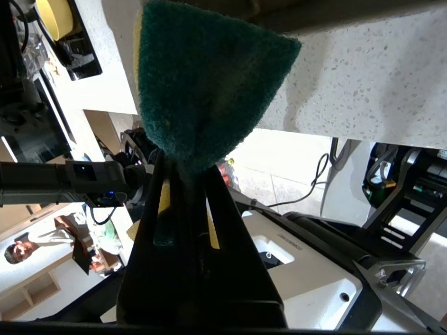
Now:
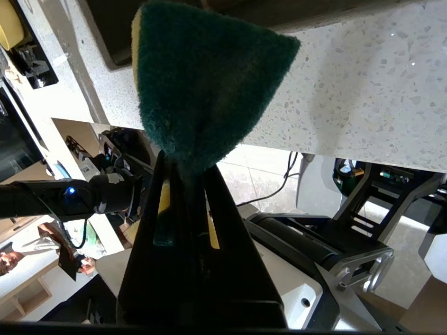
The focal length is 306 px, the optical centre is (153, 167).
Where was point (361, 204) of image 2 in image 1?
[392, 216]
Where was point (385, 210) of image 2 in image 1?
[415, 225]
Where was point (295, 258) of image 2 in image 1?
[333, 254]
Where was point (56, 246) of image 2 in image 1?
[70, 240]
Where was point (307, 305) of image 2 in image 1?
[346, 300]
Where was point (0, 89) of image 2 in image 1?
[36, 80]
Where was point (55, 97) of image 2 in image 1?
[94, 88]
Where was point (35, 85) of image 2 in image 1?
[72, 77]
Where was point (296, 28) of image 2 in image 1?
[378, 18]
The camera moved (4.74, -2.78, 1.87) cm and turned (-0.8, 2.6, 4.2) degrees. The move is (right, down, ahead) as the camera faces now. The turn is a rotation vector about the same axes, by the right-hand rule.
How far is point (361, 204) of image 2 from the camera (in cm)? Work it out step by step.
In image 1: (392, 216)
Lens distortion: too large to triangulate
Depth by eye ~ 82.6 cm
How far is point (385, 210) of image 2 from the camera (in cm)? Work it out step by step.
In image 1: (415, 225)
Lens distortion: too large to triangulate
Depth by eye ~ 79.7 cm
